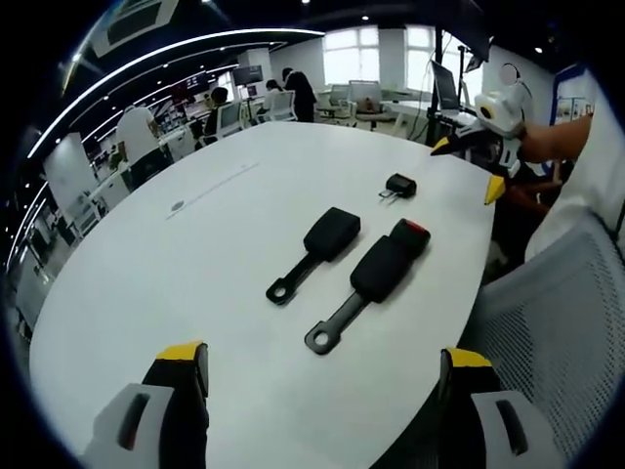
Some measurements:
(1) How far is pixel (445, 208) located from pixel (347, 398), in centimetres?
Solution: 34.1 centimetres
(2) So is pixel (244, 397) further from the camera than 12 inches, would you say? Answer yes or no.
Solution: no
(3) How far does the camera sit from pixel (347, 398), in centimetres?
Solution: 15.0 centimetres
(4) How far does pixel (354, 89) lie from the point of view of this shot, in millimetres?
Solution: 2650 millimetres
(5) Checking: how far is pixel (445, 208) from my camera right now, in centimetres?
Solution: 32.4 centimetres
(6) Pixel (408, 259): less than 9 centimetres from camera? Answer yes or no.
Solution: no
